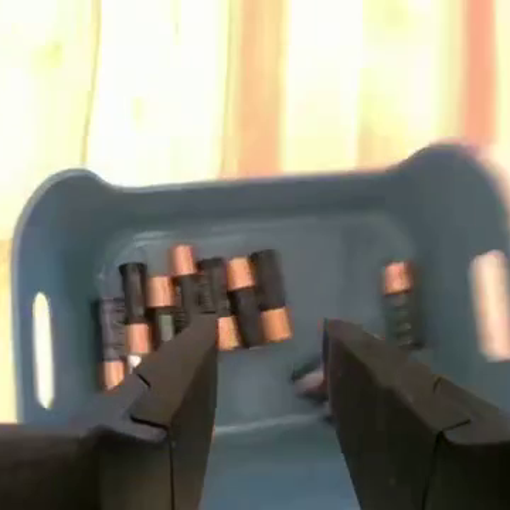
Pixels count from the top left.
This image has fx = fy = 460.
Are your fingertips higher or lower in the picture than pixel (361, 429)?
higher
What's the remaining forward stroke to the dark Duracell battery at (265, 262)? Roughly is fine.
5 in
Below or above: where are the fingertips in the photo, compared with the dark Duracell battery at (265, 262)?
below
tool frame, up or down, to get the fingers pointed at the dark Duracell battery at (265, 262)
down
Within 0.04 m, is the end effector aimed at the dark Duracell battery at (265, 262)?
yes
